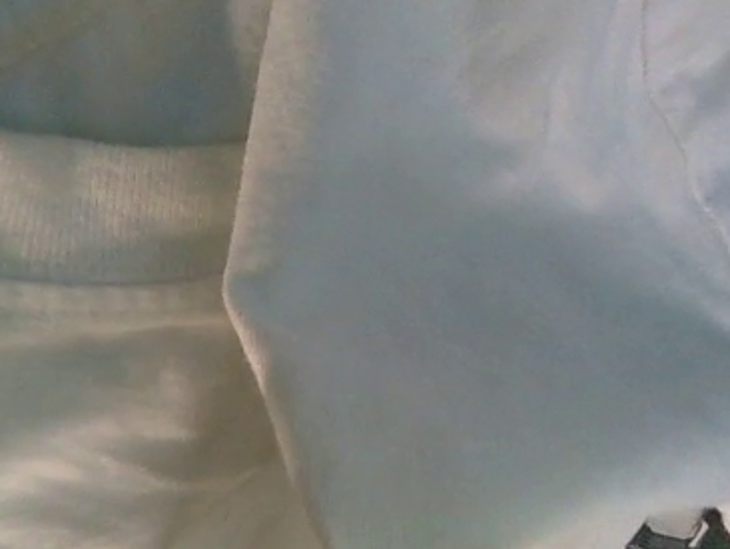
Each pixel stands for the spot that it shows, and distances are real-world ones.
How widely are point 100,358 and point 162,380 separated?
0.012m

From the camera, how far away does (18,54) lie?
10.4 cm

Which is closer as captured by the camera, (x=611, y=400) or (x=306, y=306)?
(x=306, y=306)

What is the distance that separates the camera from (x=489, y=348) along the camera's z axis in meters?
0.153

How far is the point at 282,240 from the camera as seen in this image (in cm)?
12.4

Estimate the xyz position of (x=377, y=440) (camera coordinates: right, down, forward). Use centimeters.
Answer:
(0.2, 2.9, 13.4)

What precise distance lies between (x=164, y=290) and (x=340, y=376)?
0.033m

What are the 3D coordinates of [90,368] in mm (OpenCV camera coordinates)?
(-44, 15, 121)

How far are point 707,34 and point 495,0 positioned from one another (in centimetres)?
6.5

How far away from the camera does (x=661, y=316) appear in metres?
0.179

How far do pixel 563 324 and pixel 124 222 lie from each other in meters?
0.092

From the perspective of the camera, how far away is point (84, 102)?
0.110 meters

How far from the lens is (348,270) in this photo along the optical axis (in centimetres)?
13.3

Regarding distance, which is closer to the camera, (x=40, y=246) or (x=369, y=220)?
(x=40, y=246)

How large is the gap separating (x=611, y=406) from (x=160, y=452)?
0.310 feet

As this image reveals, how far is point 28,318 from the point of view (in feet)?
0.373

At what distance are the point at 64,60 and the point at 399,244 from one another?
0.204 ft

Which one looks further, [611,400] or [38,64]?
[611,400]

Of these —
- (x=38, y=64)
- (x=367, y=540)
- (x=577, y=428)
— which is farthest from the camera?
(x=577, y=428)

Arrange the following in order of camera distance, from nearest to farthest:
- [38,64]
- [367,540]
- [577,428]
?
[38,64]
[367,540]
[577,428]

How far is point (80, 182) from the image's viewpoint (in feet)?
0.370

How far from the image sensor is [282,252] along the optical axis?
0.408 ft

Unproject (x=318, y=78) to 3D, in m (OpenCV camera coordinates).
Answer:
(-0.007, -0.030, 0.121)
